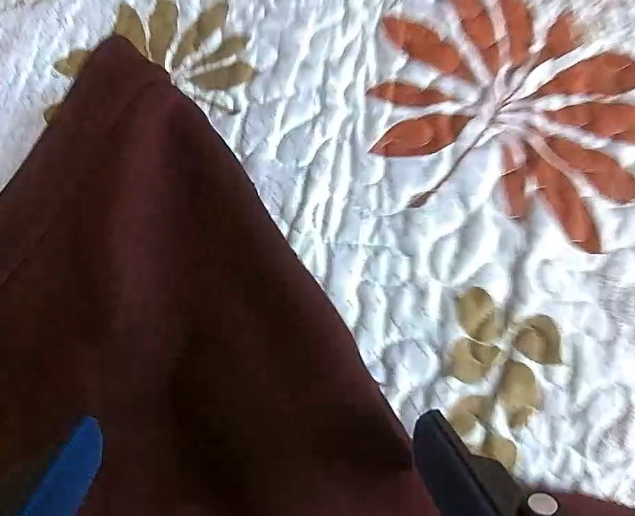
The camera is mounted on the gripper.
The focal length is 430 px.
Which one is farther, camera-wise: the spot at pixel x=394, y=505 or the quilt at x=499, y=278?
The quilt at x=499, y=278.

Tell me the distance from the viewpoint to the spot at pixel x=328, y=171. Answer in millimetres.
188 mm.

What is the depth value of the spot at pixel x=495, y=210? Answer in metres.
0.177 m.

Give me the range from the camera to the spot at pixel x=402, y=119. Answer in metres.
0.189 m.

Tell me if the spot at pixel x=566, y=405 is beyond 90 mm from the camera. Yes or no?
Yes.

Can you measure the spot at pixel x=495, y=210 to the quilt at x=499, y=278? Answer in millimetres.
30 mm.

